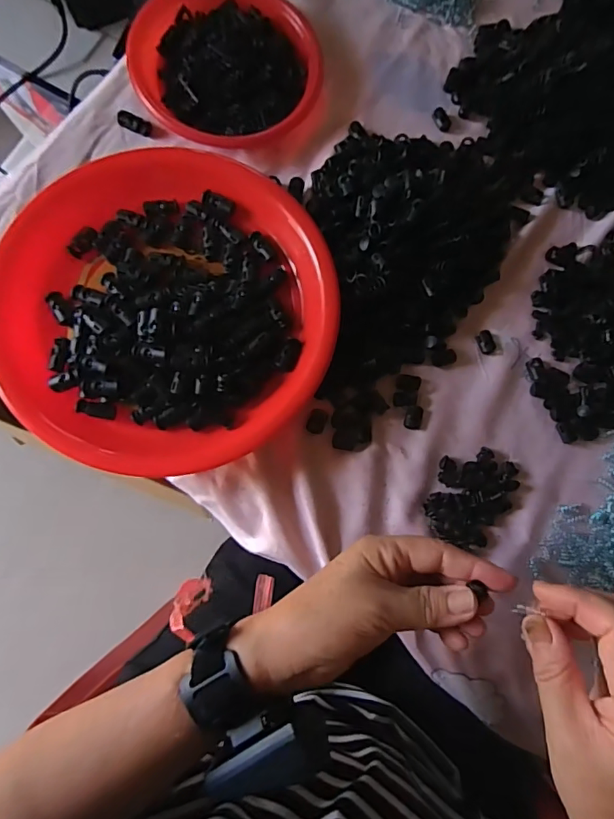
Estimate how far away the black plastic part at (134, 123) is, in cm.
43.2
